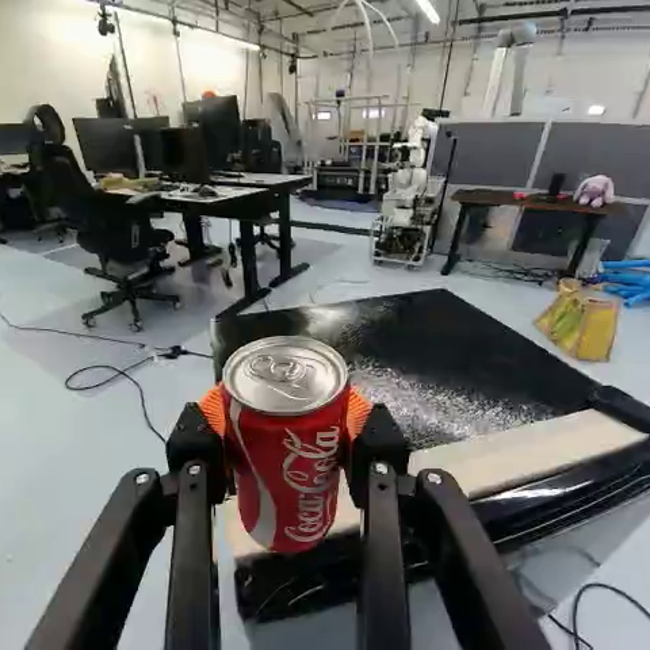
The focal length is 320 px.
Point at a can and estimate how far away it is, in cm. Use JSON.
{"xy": [283, 389], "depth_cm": 12.9}
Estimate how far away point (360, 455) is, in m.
0.132
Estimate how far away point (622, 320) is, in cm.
213.7
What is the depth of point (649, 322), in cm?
210.5
